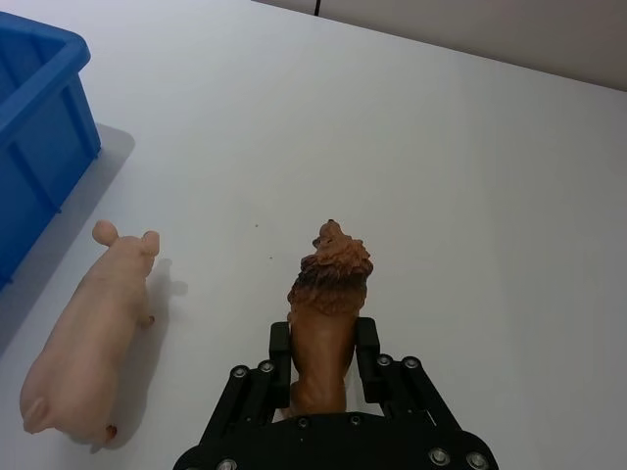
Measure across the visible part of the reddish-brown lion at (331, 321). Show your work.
Real size: about 2.8 cm
Edges: (289, 313), (354, 326)
Apparent size = sqrt((354 - 289)^2 + (326 - 313)^2) = 66 px
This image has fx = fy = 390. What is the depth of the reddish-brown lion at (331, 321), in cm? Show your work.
Distance = focal length * real size / apparent size = 390 * 2.8 / 66 = 16.5 cm
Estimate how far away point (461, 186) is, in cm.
29.1
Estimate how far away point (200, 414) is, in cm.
18.2
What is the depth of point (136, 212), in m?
0.240
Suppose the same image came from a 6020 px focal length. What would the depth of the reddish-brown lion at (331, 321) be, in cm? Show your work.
Distance = focal length * real size / apparent size = 6020 * 2.8 / 66 = 255.4 cm
